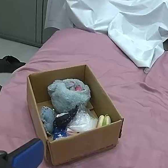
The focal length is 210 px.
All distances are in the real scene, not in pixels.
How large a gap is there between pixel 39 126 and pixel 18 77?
0.846 feet

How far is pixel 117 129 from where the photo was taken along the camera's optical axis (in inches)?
16.06

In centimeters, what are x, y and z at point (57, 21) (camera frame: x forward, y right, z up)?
(102.7, -13.6, 30.7)

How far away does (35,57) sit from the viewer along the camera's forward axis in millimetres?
705

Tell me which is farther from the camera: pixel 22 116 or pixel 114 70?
pixel 114 70

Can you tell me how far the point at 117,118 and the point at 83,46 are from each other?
1.364ft

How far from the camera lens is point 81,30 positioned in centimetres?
86.4

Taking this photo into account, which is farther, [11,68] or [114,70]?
[11,68]

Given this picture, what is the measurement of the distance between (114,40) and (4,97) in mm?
464

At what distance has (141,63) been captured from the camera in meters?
0.70

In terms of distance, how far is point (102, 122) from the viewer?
0.43 m

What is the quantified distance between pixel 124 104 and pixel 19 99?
0.28 meters

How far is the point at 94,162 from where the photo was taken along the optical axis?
428 mm

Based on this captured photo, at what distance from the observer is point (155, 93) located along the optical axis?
0.60 metres

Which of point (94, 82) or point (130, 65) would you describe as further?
point (130, 65)

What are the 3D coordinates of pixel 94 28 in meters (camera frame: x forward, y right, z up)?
(0.857, 0.041, 0.230)

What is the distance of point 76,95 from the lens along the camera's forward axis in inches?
19.03

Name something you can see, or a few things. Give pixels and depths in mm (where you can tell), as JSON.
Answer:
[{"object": "clear plastic bag", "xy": [85, 123]}, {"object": "white sheet", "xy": [116, 4], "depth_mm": 945}, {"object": "fluffy grey-blue plush", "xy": [69, 93], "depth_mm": 484}, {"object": "open cardboard box", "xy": [85, 144], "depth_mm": 397}, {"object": "smaller blue soft toy", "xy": [48, 117], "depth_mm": 460}]
